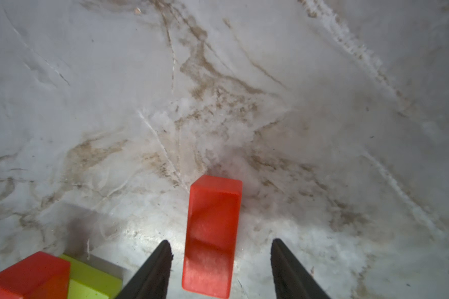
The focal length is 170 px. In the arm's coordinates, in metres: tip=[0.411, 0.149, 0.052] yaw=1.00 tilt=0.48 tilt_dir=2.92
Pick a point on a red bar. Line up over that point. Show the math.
Red bar: at (210, 224)
Spot straight below the gripper: (221, 242)
Error right in the picture: about -0.006 m
Error up in the picture: about 0.010 m
Picture right, in the arm's axes = (cos(yaw), sin(yaw)) = (cos(1.00), sin(1.00)) = (0.540, 0.841)
Picture up, in the arm's axes = (-sin(yaw), cos(yaw)) = (-0.841, 0.540)
Move = error right * picture right + error up * picture up = -0.006 * (0.540, 0.841) + 0.010 * (-0.841, 0.540) = (-0.012, 0.000) m
New position = tip + move = (0.411, 0.149) + (-0.012, 0.000) = (0.399, 0.149) m
Length of the move = sqrt((-0.012)^2 + 0.000^2) = 0.012 m
Lined up before moving (within 0.02 m)? 0.012 < 0.02, so yes
